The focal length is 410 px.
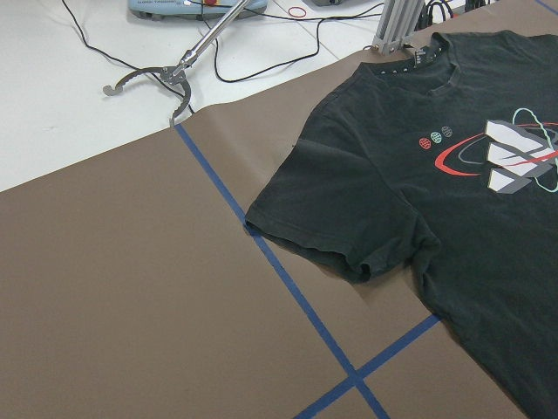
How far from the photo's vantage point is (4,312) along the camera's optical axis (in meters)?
0.417

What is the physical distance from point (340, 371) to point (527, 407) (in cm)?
18.6

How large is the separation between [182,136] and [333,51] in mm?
463

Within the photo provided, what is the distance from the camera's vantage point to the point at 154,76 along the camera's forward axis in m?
0.780

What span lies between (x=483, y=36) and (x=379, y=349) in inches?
24.71

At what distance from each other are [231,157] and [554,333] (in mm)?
433

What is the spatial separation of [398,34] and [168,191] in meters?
0.456

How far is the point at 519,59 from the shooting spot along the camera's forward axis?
2.336 feet

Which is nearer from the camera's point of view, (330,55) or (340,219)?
(340,219)

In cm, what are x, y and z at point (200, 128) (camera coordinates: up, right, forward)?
(11.7, -11.1, 57.2)

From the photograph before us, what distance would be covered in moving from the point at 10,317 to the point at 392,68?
62.7 centimetres

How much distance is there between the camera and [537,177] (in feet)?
1.852

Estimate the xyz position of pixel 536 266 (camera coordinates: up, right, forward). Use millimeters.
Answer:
(-66, 308, 485)

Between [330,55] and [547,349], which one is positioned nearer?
[547,349]

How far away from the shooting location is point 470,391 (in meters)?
0.402

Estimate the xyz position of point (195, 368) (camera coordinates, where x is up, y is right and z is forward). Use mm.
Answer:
(-154, -82, 399)

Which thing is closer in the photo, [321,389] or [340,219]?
[321,389]

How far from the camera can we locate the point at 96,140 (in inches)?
26.83

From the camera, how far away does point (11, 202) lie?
49.0 cm

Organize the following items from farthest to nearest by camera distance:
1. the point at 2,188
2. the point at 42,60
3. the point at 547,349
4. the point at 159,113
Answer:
1. the point at 42,60
2. the point at 159,113
3. the point at 2,188
4. the point at 547,349

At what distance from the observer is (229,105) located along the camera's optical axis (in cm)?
60.3

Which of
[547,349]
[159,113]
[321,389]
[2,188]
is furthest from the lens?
[159,113]

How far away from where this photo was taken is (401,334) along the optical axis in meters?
0.430
